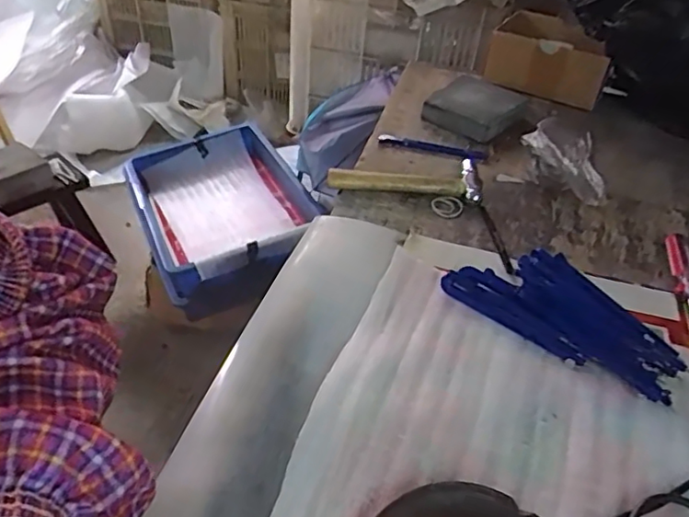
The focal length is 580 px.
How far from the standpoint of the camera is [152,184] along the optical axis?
1.207 meters

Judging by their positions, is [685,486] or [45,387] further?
[685,486]

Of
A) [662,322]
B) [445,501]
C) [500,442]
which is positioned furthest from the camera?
[662,322]

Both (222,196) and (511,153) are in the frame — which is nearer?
(511,153)

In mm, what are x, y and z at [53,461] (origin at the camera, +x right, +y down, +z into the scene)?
(-116, 81, 233)

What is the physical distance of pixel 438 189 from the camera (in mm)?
578

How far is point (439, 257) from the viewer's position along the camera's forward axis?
50.9cm

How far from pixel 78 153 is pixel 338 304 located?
150.6cm

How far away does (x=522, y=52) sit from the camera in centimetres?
76.1

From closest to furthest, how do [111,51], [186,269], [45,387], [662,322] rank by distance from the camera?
1. [45,387]
2. [662,322]
3. [186,269]
4. [111,51]

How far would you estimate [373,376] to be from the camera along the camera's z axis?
0.395m

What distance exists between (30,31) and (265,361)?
6.269ft

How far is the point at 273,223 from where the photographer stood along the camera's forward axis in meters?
1.106

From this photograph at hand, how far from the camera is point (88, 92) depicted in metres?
1.589

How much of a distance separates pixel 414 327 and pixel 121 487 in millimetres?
243

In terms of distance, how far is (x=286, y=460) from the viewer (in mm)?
346

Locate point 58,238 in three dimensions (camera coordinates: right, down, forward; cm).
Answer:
(-15.7, -1.1, 32.3)

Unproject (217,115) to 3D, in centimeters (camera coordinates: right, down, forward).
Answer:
(-39.0, -44.0, 179.6)

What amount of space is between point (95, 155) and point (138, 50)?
0.356 m

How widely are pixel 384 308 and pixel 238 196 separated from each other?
2.667 ft

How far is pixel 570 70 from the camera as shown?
74.2 cm

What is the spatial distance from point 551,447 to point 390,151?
37.1 cm

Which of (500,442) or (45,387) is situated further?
(500,442)
